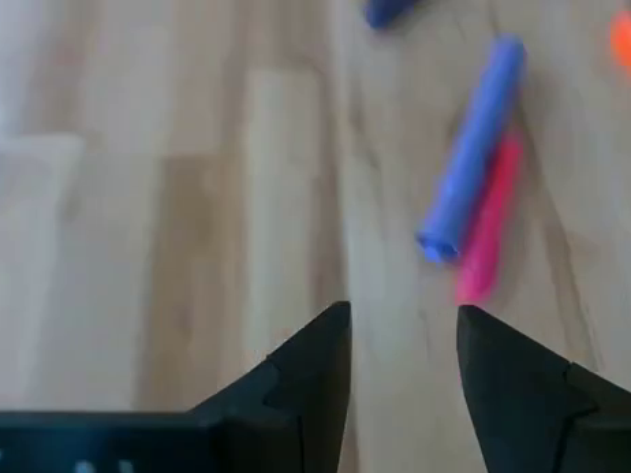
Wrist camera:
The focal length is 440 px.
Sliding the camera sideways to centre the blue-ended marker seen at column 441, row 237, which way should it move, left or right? right
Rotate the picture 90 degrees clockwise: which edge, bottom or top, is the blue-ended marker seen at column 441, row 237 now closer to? bottom
